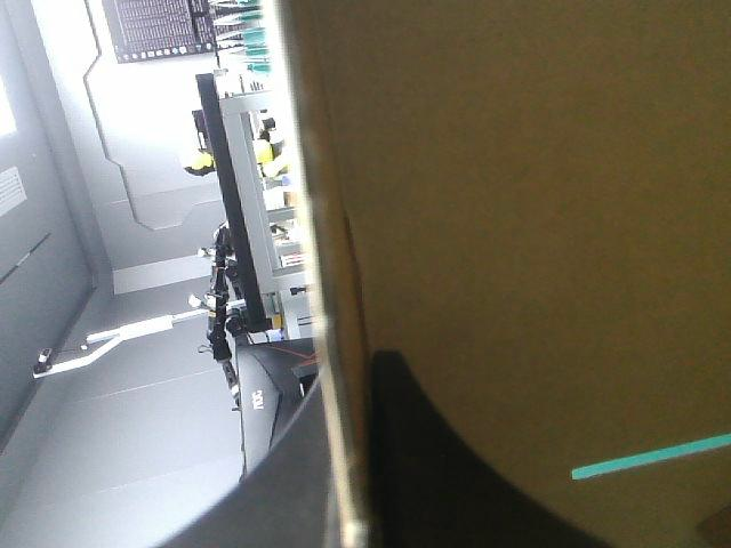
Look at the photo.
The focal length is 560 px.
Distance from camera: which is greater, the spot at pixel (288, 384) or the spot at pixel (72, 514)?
The spot at pixel (72, 514) is further.

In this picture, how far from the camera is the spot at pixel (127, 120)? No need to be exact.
Its depth is about 3.7 meters.

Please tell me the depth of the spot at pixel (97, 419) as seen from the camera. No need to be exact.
The camera is 2.9 meters from the spot at pixel (97, 419).

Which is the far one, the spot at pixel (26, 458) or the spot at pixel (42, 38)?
The spot at pixel (42, 38) is the more distant one.

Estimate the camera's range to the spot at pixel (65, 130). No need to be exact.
It's 3.6 meters away.

